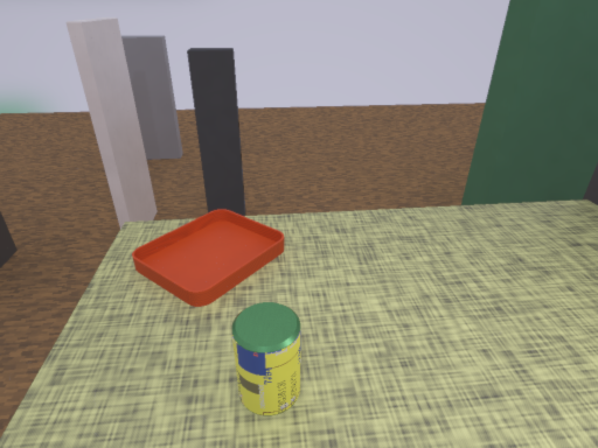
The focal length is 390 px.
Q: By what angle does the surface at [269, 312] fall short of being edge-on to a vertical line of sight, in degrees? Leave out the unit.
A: 90
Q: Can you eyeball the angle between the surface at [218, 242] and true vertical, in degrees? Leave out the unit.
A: 90
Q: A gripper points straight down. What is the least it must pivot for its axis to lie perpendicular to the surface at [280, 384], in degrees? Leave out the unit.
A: 90
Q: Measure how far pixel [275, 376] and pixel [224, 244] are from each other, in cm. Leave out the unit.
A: 38
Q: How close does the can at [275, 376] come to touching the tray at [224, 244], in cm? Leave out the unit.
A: 15
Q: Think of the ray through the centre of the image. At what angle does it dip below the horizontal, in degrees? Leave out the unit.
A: 30
